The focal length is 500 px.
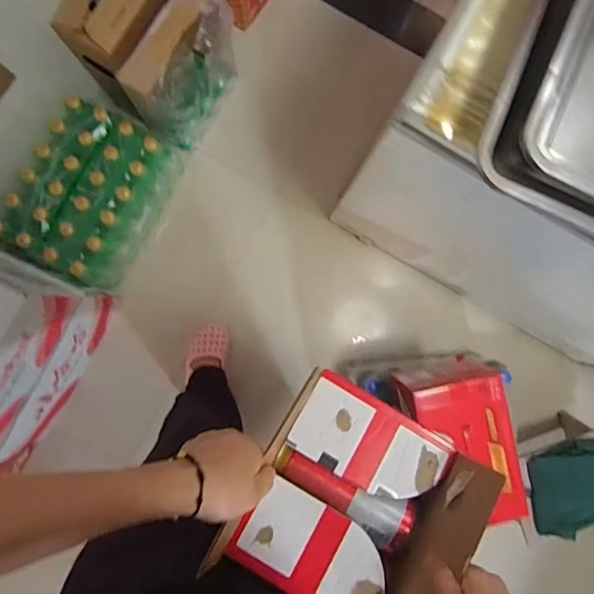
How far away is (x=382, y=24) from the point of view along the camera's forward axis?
55.00 inches

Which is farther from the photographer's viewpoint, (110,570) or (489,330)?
(489,330)

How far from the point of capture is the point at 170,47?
0.927m

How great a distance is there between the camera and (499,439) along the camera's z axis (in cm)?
91.4

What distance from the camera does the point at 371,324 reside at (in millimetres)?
1384

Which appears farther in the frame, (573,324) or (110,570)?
(573,324)

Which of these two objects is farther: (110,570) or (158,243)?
(158,243)

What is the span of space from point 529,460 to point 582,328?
14.00 inches

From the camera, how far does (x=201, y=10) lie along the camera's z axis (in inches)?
37.17

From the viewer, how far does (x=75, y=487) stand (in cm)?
37.3

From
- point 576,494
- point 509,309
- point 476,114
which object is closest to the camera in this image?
point 476,114

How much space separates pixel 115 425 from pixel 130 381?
107 millimetres

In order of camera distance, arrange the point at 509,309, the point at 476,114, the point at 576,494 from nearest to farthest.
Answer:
the point at 476,114
the point at 576,494
the point at 509,309

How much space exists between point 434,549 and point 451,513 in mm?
36

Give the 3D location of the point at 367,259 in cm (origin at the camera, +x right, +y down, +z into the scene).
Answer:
(20.5, -11.2, 138.9)

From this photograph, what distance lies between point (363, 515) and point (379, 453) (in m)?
0.063

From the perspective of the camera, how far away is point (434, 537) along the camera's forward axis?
0.498 meters

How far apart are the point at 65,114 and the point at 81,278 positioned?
0.354 meters

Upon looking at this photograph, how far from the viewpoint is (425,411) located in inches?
35.25

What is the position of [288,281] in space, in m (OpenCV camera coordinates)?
(-0.017, -0.047, 1.362)

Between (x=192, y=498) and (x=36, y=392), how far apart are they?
818 millimetres

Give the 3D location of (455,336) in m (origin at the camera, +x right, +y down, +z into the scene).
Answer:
(0.444, 0.106, 1.360)

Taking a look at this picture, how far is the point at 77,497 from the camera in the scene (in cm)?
37.3
